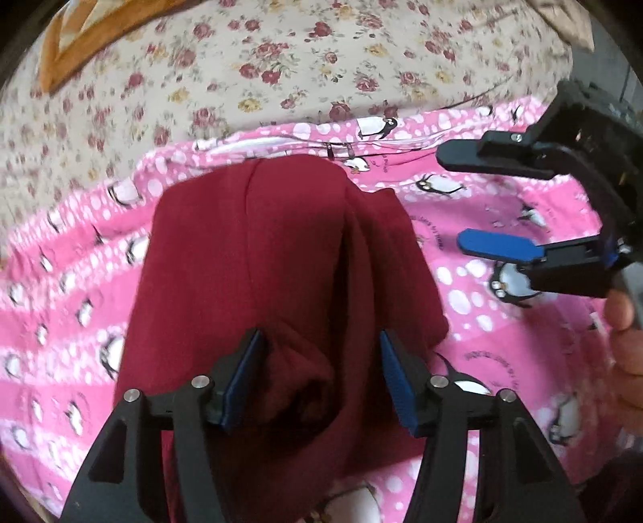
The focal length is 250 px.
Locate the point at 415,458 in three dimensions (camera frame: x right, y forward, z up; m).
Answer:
(0.058, 0.111, -0.115)

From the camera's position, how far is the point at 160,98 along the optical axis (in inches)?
8.18

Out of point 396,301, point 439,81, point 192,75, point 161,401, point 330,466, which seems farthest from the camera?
point 439,81

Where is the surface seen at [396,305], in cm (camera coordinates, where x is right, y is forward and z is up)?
(4.0, 12.8, -1.9)

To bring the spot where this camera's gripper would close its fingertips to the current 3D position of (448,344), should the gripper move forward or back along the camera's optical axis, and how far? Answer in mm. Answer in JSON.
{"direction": "forward", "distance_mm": 20}

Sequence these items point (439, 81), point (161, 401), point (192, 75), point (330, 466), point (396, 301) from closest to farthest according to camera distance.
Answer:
point (161, 401), point (330, 466), point (396, 301), point (192, 75), point (439, 81)

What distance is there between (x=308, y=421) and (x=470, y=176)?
29.9cm

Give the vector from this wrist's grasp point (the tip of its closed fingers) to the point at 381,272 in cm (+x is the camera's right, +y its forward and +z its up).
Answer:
(3.3, 0.3, 3.4)

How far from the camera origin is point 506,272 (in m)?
0.166

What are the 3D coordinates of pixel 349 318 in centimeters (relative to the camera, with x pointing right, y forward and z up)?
(1.3, 11.7, -2.3)

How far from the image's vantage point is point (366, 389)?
0.105 m

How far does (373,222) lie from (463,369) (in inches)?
4.61

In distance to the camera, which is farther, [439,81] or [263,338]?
[439,81]

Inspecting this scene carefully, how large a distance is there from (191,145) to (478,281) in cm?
32.3

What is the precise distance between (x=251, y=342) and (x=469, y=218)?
219 millimetres

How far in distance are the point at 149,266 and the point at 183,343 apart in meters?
0.087

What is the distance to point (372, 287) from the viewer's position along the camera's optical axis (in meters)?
0.126

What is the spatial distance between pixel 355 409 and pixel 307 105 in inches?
11.08

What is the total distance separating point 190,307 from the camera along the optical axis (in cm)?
12.6

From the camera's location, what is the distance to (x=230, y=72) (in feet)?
0.698

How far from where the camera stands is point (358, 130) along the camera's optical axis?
249 millimetres

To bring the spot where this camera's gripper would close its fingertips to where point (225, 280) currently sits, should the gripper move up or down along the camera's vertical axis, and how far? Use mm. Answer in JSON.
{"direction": "up", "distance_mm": 29}

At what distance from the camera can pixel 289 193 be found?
0.468ft

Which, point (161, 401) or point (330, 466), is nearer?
point (161, 401)

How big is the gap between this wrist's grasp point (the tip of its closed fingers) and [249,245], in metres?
0.063

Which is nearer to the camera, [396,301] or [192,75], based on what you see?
[396,301]

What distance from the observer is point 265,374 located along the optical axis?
10.0 cm
